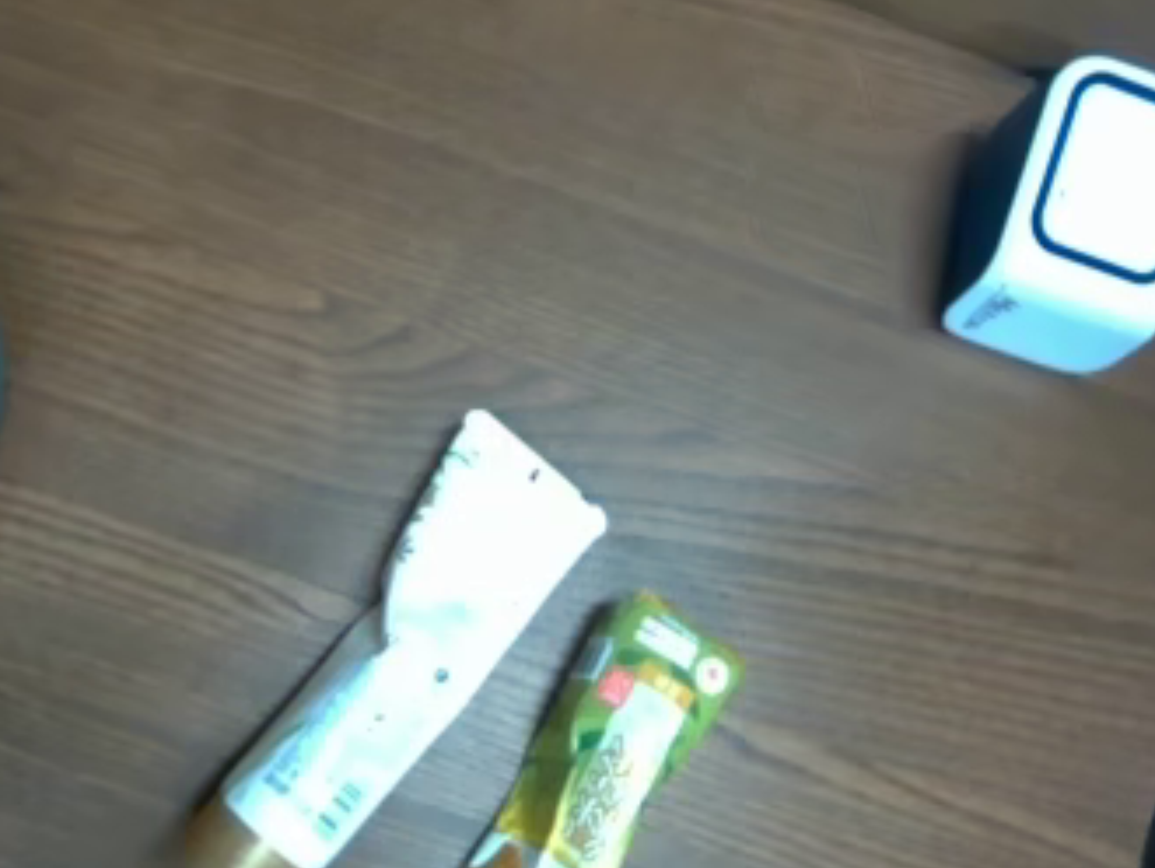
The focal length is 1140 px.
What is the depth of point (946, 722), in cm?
51.1
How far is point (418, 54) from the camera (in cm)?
54.2
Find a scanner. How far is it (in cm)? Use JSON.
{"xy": [1093, 211], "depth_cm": 51.0}
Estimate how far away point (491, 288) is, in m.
0.520
